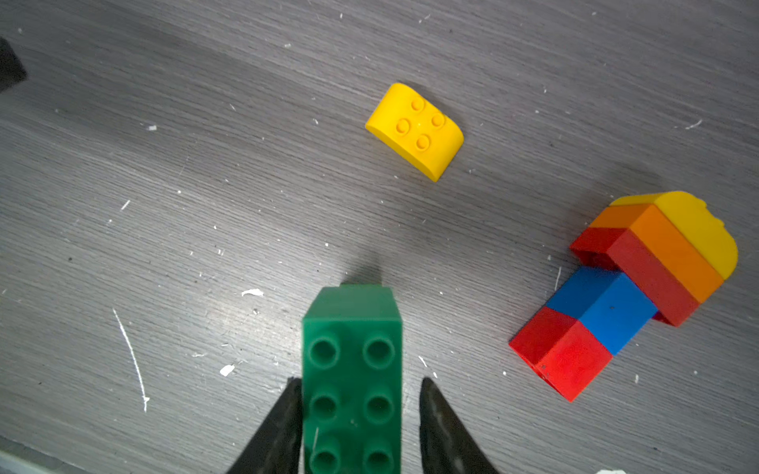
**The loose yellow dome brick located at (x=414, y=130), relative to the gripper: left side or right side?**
right

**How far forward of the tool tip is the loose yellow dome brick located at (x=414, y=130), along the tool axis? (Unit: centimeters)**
11.7 cm or so.

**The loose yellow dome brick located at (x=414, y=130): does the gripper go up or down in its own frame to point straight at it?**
The gripper should go up.

